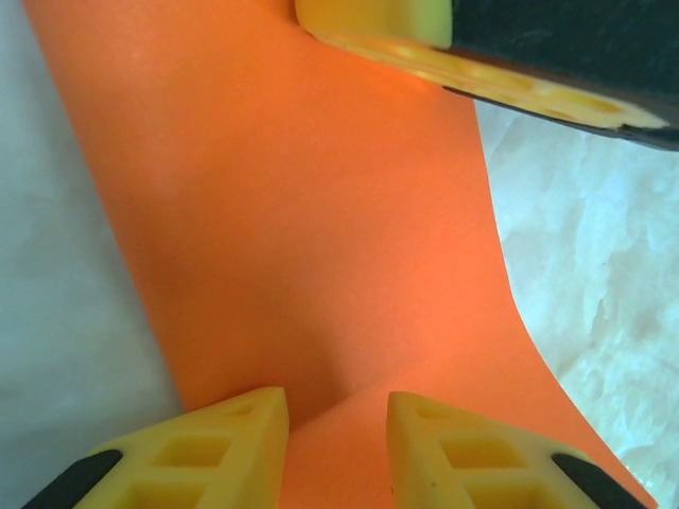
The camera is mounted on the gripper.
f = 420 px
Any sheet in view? Yes.
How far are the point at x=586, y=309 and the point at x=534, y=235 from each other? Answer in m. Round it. 0.05 meters.
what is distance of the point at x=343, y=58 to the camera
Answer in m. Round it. 0.09 meters.
